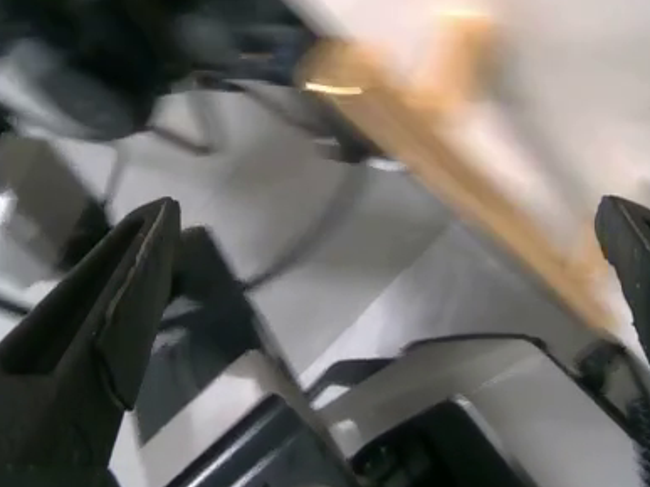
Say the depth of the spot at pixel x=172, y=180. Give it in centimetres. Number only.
73.1
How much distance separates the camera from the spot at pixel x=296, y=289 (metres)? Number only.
0.931
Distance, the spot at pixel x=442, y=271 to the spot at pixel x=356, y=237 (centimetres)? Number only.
15.9
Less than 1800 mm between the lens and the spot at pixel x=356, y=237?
Yep
